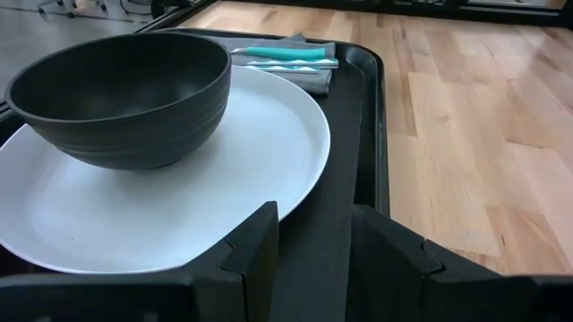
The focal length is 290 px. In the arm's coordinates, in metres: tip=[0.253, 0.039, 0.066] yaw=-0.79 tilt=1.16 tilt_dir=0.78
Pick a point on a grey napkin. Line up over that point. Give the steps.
Grey napkin: at (313, 83)
Spot straight below the gripper: (307, 288)
Error right in the picture ≈ 0.013 m
Error up in the picture ≈ 0.192 m
Picture right, in the arm's axes = (cos(yaw), sin(yaw)) = (cos(-0.79), sin(-0.79)) = (0.704, -0.710)
Picture up, in the arm's axes = (-sin(yaw), cos(yaw)) = (0.710, 0.704)
Move = error right × picture right + error up × picture up = 0.013 × (0.704, -0.710) + 0.192 × (0.710, 0.704) = (0.145, 0.126) m
Goal = tip + move = (0.253, 0.039) + (0.145, 0.126) = (0.398, 0.165) m
Distance to move = √(0.145² + 0.126²) = 0.192 m
Lined up to begin with (within 0.02 m)? 0.192 ≥ 0.02, so no
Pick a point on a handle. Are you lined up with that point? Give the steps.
Handle: at (265, 52)
Spot straight below the gripper: (307, 288)
Error right in the picture ≈ -0.037 m
Error up in the picture ≈ 0.255 m
Picture right, in the arm's axes = (cos(yaw), sin(yaw)) = (cos(-0.79), sin(-0.79)) = (0.704, -0.710)
Picture up, in the arm's axes = (-sin(yaw), cos(yaw)) = (0.710, 0.704)
Move = error right × picture right + error up × picture up = -0.037 × (0.704, -0.710) + 0.255 × (0.710, 0.704) = (0.155, 0.206) m
Goal = tip + move = (0.253, 0.039) + (0.155, 0.206) = (0.408, 0.245) m
Distance to move = √(0.155² + 0.206²) = 0.258 m
Lined up (within 0.02 m)? 0.258 ≥ 0.02, so no
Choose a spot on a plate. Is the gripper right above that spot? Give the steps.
Plate: at (96, 220)
Spot straight below the gripper: (307, 288)
Error right in the picture ≈ -0.133 m
Error up in the picture ≈ 0.042 m
Picture right, in the arm's axes = (cos(yaw), sin(yaw)) = (cos(-0.79), sin(-0.79)) = (0.704, -0.710)
Picture up, in the arm's axes = (-sin(yaw), cos(yaw)) = (0.710, 0.704)
Move = error right × picture right + error up × picture up = -0.133 × (0.704, -0.710) + 0.042 × (0.710, 0.704) = (-0.064, 0.124) m
Goal = tip + move = (0.253, 0.039) + (-0.064, 0.124) = (0.189, 0.163) m
Distance to move = √((-0.064)² + 0.124²) = 0.140 m
Lined up (within 0.02 m)? 0.140 ≥ 0.02, so no
